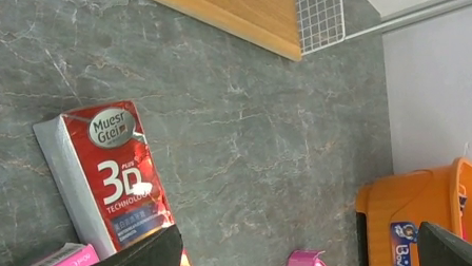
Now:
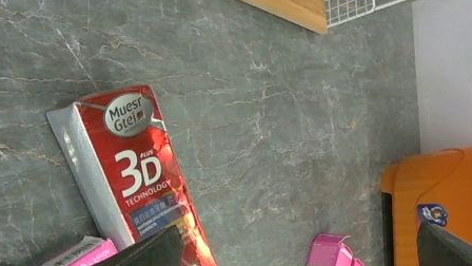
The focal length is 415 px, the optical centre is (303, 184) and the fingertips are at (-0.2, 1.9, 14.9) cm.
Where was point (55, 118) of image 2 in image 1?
[41, 130]
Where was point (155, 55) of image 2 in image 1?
[137, 76]
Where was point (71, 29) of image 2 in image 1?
[58, 49]
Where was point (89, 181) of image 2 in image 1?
[72, 188]
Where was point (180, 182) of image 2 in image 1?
[160, 192]
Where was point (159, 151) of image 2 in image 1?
[140, 163]
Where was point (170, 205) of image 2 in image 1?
[149, 214]
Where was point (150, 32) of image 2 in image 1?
[132, 54]
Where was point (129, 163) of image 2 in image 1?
[111, 172]
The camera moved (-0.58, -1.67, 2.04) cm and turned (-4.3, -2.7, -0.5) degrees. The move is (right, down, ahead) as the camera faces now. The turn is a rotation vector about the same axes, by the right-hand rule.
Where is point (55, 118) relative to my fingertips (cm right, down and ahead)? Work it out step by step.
Same point in image 1: (41, 130)
Lens distortion: small
With the camera's turn undone = (41, 130) rotated by (4.3, 2.7, 0.5) degrees = (65, 98)
Parallax in y = 98 - 118 = -20 px
Pixels from centre = 98 - 184 = -86 px
Depth = (focal length · move down - pixels from centre · move ahead) / parallax = (415 · (-1.67) - (-86) · 2.04) / (-20) = (-693.05 - (-175.44)) / (-20) = -517.61 / (-20) = 25.9 cm
Right of the camera ≈ -15.7 cm
Down from the camera ≈ -4.1 cm
Offset = (right, down, depth) - fingertips = (-15.7, -4.1, 25.9) - (-0.2, 1.9, 14.9) = (-15.5, -6.0, 11.0) cm
Is that point where the fingertips would close? no
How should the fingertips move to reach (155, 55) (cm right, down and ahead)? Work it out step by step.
Same point in image 1: (137, 76)
Lens distortion: small
With the camera's turn undone = (137, 76) rotated by (4.3, 2.7, 0.5) degrees = (157, 43)
Parallax in y = 43 - 55 = -12 px
Pixels from centre = 43 - 184 = -141 px
Depth = (focal length · move down - pixels from centre · move ahead) / parallax = (415 · (-1.67) - (-141) · 2.04) / (-12) = (-693.05 - (-287.64)) / (-12) = -405.41 / (-12) = 33.8 cm
Right of the camera = (x - centre x) · depth / focal length = (155 - 303) · 33.8 / 415 = -12.1 cm
Down from the camera = (y - centre y) · depth / focal length = (55 - 184) · 33.8 / 415 = -10.5 cm
Offset = (right, down, depth) - fingertips = (-12.1, -10.5, 33.8) - (-0.2, 1.9, 14.9) = (-11.9, -12.4, 18.9) cm
Is that point where the fingertips would close? no
